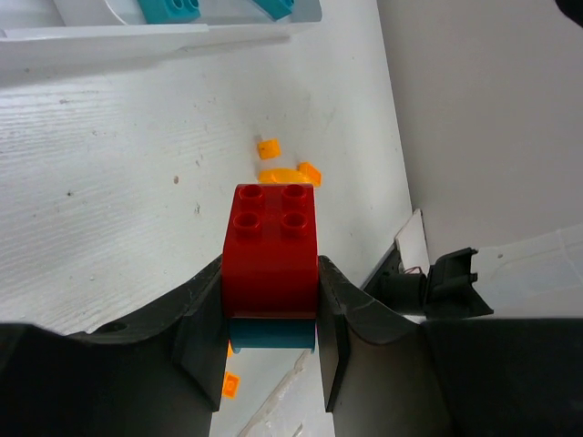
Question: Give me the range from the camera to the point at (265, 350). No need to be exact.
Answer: 12 inches.

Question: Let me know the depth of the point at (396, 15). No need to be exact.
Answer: 27 inches.

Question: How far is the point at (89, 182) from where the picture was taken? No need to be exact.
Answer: 8 inches.

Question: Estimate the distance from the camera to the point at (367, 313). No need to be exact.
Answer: 3 inches.

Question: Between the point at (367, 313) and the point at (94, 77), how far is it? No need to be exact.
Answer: 8 inches.

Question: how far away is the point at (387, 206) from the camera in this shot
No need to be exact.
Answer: 24 inches.

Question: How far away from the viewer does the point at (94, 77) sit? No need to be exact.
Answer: 8 inches.

